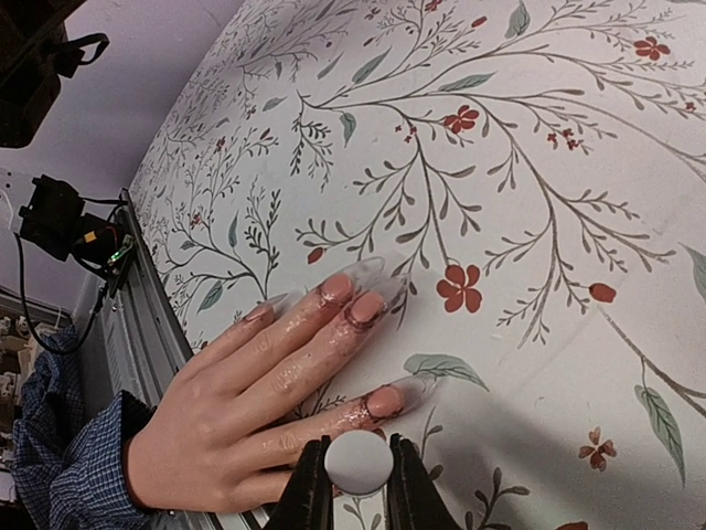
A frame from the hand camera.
### depth of pixel column 276, row 458
Report lengths in centimeters. Round it.
Maybe 13 cm.

### Between pixel column 195, row 506 and pixel column 613, row 279, what's closest to the camera?
The closer one is pixel column 613, row 279.

### I'd like the distance from the camera to pixel column 162, row 467. Report lengths in centimeters. Round it.
Somewhere near 15 cm.

### Quick one: depth of pixel column 162, row 454? Report lengths in centimeters. Round it.
Roughly 16 cm.

### I want to know how far pixel column 195, row 506 is from pixel column 276, row 458. Report lengths in centimeters. Round it.
I get 6 cm.

